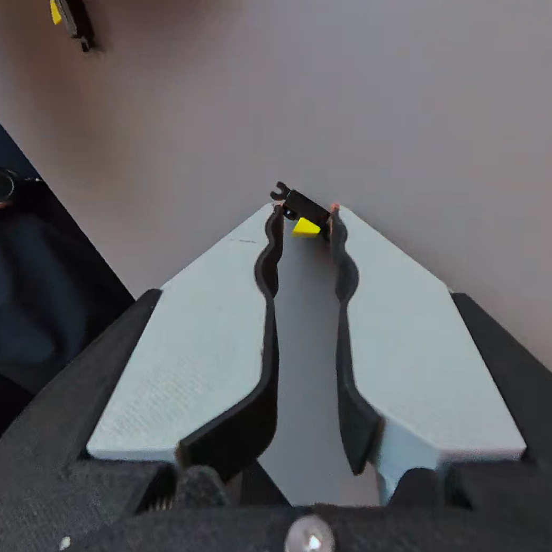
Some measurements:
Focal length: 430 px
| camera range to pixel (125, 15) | 16.7 centimetres |
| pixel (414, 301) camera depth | 9.1 centimetres |
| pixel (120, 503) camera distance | 6.1 centimetres |
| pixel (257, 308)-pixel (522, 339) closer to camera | pixel (257, 308) |
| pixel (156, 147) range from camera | 18.8 centimetres |
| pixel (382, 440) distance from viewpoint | 7.0 centimetres |
